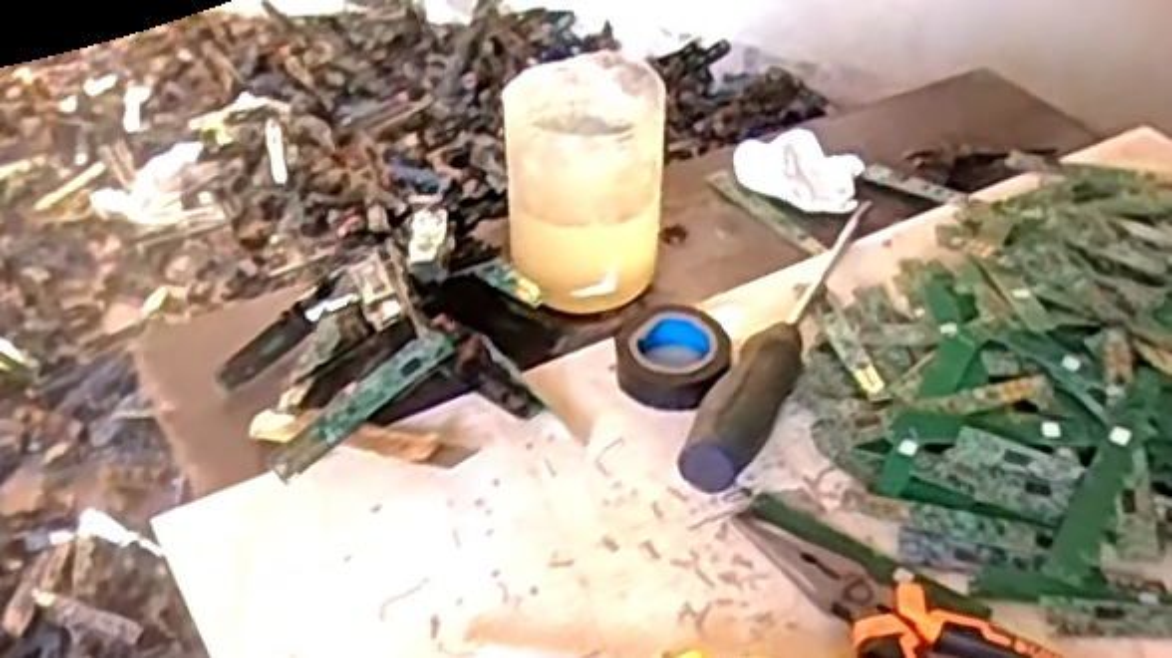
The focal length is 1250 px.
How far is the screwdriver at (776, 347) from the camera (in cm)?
58.3
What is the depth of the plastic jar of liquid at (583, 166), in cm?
62.1
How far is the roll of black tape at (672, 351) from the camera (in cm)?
57.3
